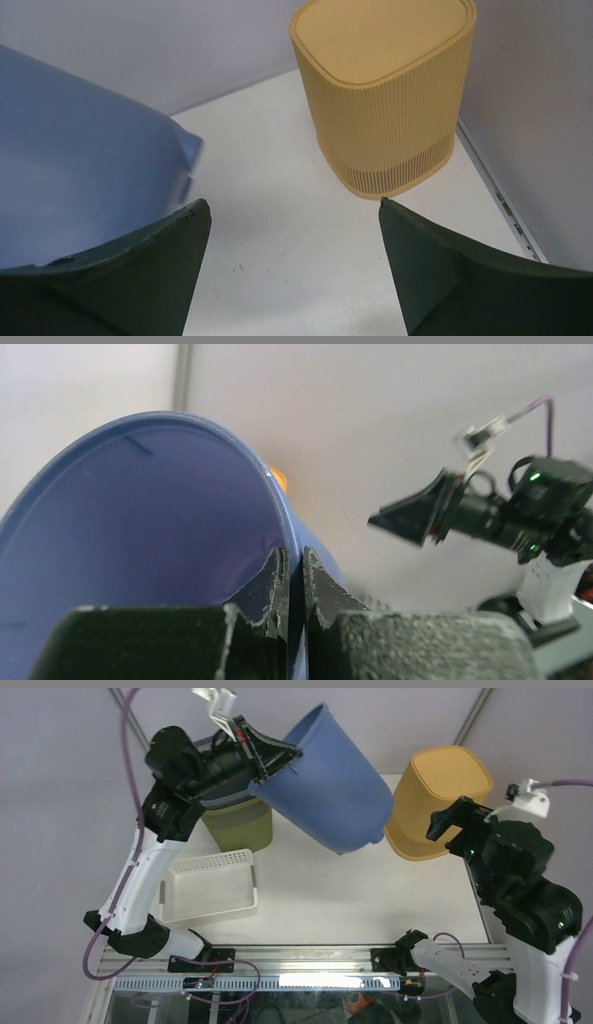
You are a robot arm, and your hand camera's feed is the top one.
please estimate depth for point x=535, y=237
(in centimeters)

52.3 centimeters

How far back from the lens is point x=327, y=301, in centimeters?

53.2 centimeters

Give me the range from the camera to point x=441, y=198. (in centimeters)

58.0 centimeters

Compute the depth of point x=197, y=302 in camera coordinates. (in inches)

23.2 inches

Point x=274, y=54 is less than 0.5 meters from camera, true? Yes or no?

no

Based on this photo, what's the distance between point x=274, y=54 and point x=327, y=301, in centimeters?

60.5 centimeters

